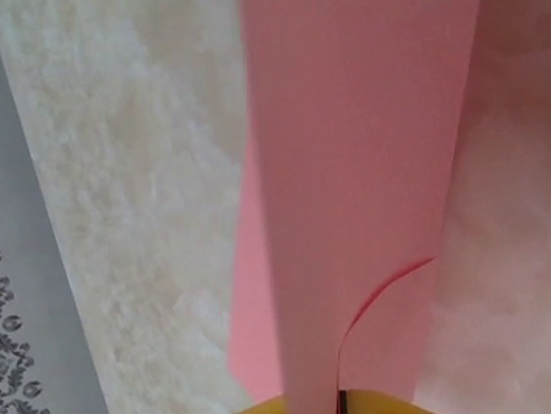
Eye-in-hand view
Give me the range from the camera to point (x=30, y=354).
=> 54.3 centimeters
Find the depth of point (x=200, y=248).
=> 29.6 centimeters
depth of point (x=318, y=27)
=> 11.1 centimeters
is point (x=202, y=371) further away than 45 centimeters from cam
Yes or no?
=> No
